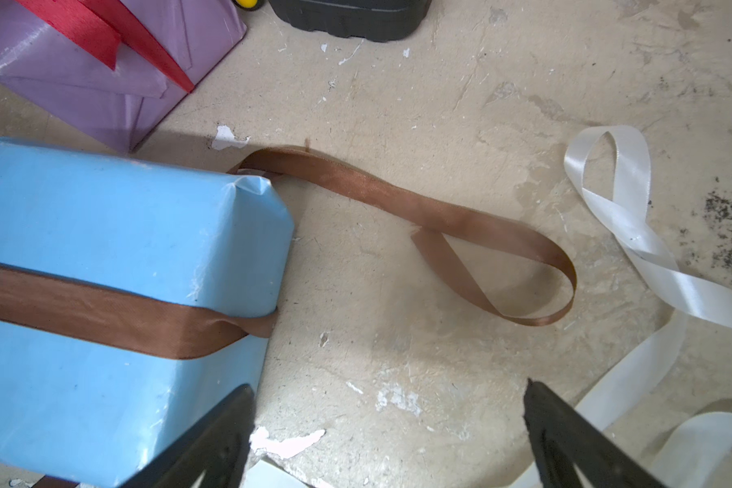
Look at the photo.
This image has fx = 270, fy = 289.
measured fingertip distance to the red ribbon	253 millimetres
